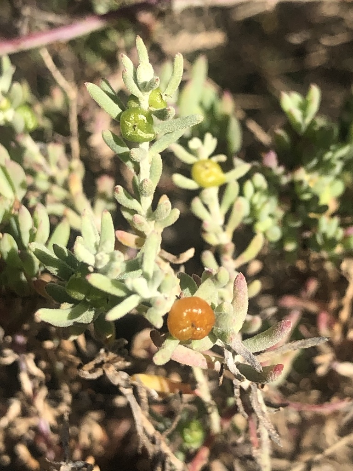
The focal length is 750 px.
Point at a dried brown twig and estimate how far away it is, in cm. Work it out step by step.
Pixel: (72, 101)
Edge pixels: (45, 47), (78, 159)
Apparent size = sqrt((78 - 45)**2 + (159 - 47)**2) = 117 px
Physical size ~ 1.8 cm
Distance = focal length * physical size / apparent size = 750 * 1.8 / 117 = 11.5 cm
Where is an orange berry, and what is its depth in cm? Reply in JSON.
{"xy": [190, 318], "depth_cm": 7.6}
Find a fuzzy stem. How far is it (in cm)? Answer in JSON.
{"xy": [207, 399], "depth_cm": 9.7}
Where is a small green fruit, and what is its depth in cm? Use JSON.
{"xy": [207, 174], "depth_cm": 9.8}
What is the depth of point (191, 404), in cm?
10.2
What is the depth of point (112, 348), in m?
0.089
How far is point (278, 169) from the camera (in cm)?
10.5
